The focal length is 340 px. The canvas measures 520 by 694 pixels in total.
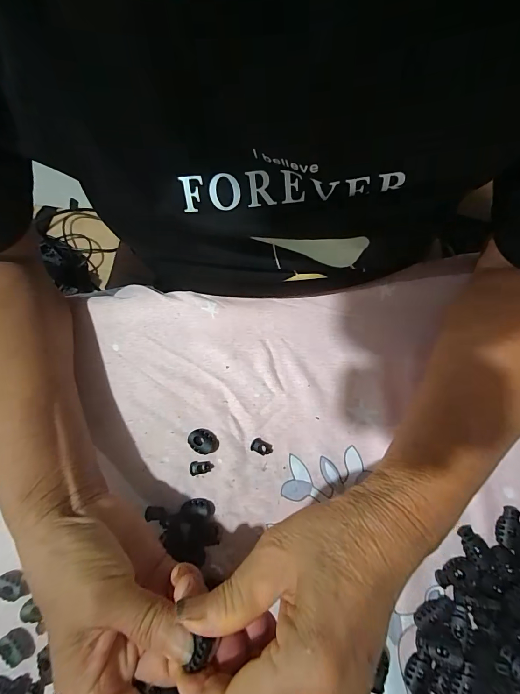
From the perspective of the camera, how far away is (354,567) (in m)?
0.158

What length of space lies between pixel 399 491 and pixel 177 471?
173 millimetres

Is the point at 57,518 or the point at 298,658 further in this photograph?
the point at 57,518

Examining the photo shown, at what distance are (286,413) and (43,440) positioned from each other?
0.177 m

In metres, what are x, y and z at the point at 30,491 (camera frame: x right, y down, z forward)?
(-0.141, 0.089, 0.209)

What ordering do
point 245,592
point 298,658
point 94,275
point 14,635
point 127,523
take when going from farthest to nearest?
point 94,275 → point 14,635 → point 127,523 → point 245,592 → point 298,658

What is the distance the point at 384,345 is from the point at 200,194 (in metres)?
0.194

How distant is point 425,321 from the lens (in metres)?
0.286

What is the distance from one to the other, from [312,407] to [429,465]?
115mm

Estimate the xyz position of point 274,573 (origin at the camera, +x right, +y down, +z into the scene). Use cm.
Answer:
(0.7, 11.3, 16.9)

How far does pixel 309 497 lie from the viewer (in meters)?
0.273

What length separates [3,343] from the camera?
0.236m

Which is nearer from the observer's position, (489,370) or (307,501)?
(489,370)

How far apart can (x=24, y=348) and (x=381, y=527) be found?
0.841ft

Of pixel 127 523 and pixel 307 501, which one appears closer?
pixel 127 523

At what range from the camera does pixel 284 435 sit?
0.283m

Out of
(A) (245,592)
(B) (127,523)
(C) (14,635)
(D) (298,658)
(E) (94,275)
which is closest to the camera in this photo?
(D) (298,658)

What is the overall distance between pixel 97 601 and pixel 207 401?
0.481 ft

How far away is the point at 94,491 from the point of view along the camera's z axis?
0.228 metres

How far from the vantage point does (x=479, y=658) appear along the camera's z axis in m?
0.234

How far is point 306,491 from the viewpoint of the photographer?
10.77 inches

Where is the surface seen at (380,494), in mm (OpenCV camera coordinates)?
(65, 79, 183)

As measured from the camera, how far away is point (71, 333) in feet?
0.948
